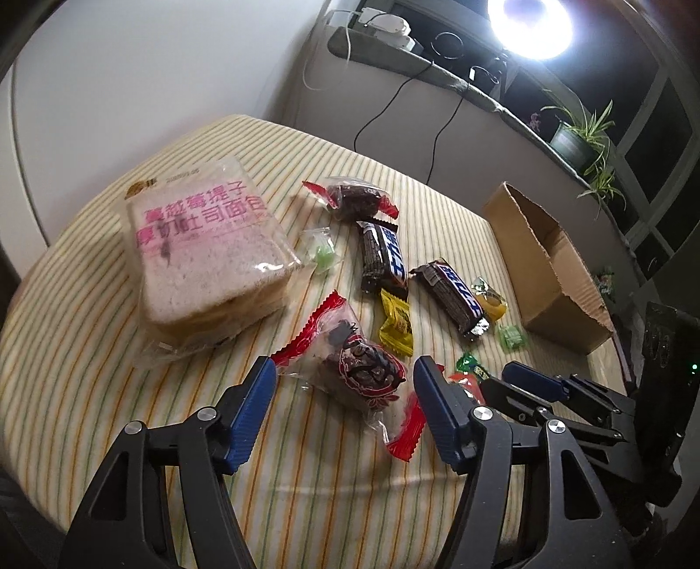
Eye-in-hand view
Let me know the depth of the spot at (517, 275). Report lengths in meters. 0.279 m.
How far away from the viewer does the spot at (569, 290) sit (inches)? Roughly 13.0 in.
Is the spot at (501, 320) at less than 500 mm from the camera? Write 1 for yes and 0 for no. 1
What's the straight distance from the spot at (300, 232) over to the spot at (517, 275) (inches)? It comes to 10.1 in.
